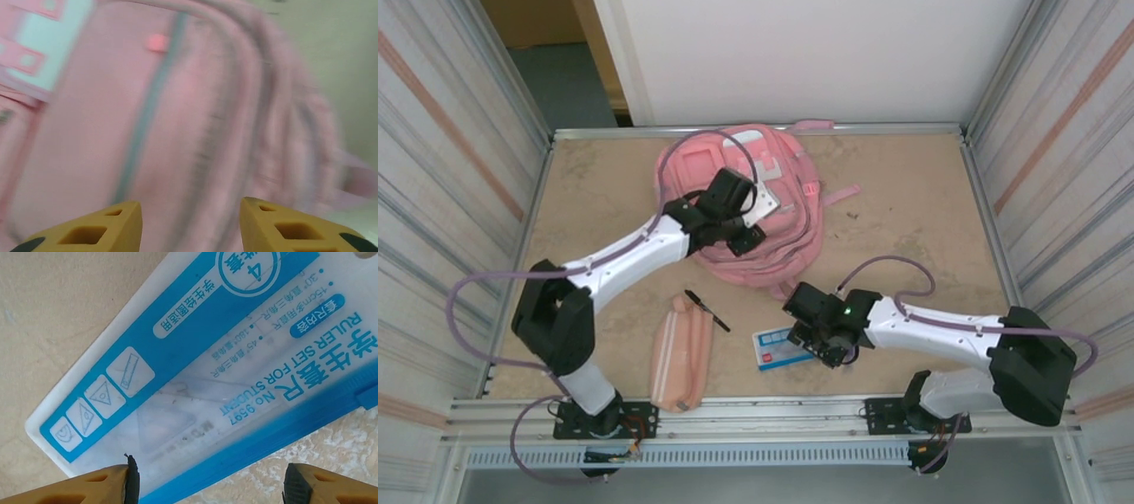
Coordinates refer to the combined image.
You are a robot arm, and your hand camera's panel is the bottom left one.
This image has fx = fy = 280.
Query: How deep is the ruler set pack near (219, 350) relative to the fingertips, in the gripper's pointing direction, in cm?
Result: About 3.0cm.
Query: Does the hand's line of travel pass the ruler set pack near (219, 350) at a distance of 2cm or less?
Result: no
